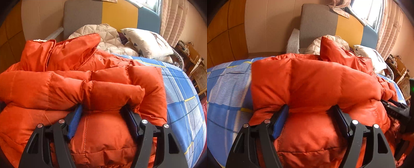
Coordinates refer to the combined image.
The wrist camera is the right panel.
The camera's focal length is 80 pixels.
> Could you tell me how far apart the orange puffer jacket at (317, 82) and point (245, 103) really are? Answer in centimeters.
It comes to 13.8 centimeters.
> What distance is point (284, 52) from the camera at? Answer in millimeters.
1081 millimeters.
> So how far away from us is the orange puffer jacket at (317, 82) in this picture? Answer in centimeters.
Estimated at 10.0 centimeters.
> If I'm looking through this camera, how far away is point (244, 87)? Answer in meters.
0.131 meters or so.
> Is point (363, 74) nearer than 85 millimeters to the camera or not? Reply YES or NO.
NO
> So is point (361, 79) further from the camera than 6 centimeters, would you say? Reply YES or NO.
YES
